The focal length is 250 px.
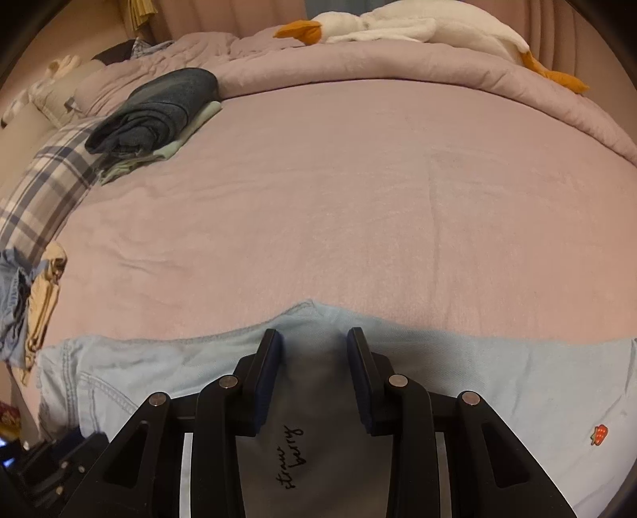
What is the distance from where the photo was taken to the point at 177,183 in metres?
0.240

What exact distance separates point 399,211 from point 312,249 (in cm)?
6.5

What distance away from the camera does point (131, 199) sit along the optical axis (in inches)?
9.95

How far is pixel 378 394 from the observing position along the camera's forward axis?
0.234 ft

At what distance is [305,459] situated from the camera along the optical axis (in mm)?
87

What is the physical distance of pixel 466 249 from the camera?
0.439ft

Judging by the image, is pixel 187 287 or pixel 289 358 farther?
pixel 187 287

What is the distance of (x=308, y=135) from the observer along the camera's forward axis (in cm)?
24.0

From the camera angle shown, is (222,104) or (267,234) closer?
(267,234)

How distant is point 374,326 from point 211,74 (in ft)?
1.747

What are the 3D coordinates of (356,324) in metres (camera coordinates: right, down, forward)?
(0.019, 0.025, 0.118)

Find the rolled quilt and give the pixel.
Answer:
(438, 67)

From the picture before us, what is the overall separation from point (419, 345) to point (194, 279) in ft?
0.477

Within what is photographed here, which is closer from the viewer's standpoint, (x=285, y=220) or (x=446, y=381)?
(x=446, y=381)

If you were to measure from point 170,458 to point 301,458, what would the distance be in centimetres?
6.1

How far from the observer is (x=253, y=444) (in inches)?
3.59

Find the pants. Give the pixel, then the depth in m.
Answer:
(497, 382), 0.086 m

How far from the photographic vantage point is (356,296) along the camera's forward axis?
12.9cm

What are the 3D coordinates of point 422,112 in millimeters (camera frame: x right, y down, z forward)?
(134, -205, 246)
